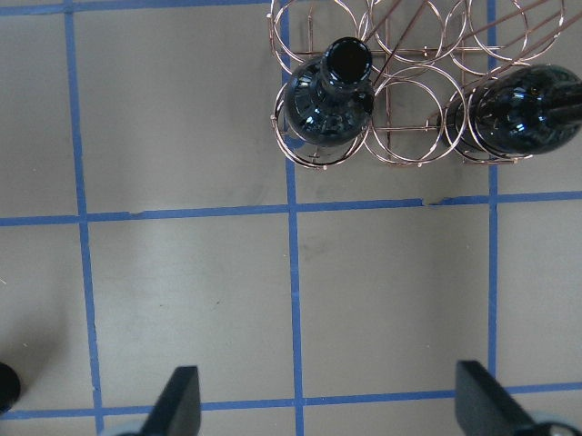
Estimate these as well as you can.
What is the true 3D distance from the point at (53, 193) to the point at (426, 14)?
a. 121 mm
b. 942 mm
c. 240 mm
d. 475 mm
d. 475 mm
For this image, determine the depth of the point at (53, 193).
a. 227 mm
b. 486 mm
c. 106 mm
b. 486 mm
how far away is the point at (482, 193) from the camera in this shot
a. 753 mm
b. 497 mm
b. 497 mm
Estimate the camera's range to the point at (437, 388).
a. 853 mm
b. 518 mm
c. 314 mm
b. 518 mm
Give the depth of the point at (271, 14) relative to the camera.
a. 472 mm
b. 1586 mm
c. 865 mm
a. 472 mm
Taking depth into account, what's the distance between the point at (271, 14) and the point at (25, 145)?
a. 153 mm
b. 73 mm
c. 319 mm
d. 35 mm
c. 319 mm
